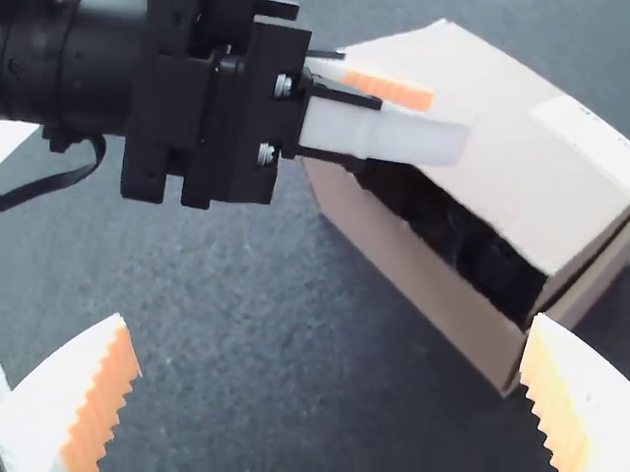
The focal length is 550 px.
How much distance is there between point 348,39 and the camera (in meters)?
0.46

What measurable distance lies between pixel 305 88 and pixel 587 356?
0.12 meters

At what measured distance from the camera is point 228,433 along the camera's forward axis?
29.0 cm

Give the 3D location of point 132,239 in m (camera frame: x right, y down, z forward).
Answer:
(-0.139, -0.006, 0.377)

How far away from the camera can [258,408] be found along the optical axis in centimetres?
29.6

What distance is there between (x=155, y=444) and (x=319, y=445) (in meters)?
0.10

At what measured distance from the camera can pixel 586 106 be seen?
0.38 metres

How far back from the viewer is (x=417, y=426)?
0.28 meters

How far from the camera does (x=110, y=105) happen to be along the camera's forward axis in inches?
6.25

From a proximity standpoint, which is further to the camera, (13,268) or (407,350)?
(13,268)

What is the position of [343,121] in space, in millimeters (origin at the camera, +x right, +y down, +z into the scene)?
(7, -42, 175)

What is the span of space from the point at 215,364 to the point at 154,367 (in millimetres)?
42

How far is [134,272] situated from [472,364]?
0.23m

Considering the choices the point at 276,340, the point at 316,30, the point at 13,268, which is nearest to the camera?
the point at 276,340

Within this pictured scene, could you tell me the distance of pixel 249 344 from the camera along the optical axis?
0.32 meters

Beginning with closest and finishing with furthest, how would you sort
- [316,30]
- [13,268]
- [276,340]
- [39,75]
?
1. [39,75]
2. [276,340]
3. [13,268]
4. [316,30]

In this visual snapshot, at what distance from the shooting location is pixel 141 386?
31.4 cm

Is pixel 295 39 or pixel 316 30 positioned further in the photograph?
pixel 316 30

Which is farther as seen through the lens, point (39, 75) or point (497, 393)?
point (497, 393)

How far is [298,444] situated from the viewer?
11.05 inches

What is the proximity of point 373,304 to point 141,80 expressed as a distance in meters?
0.21

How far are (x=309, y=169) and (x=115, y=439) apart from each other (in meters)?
0.21

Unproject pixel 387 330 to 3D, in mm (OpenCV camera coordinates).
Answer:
(37, 48, 308)
